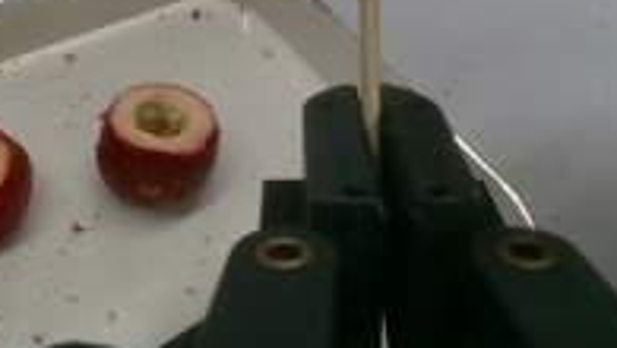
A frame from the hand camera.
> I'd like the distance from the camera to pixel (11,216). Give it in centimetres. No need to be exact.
Maybe 15 cm.
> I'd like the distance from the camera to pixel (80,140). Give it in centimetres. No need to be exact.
Maybe 18 cm.
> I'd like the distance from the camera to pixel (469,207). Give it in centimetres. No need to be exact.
Maybe 7 cm.
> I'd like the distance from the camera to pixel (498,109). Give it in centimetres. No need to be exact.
Maybe 23 cm.
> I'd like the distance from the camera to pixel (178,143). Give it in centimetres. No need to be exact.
Maybe 16 cm.
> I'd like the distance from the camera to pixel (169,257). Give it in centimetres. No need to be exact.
Maybe 17 cm.
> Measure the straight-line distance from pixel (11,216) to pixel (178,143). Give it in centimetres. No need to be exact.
Straight line: 4 cm.
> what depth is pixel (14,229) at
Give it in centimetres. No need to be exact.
Roughly 16 cm.
